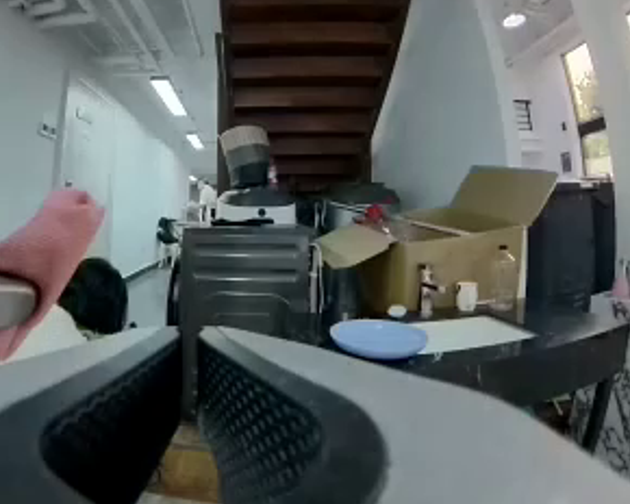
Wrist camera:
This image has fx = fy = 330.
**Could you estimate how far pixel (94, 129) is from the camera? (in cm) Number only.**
239.0

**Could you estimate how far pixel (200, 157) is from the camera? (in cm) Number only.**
447.3

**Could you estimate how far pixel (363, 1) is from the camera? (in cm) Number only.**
176.9

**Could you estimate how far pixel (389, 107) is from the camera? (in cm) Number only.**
266.1

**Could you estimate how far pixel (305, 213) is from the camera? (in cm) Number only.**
291.2

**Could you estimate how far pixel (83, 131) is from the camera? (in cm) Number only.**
221.2

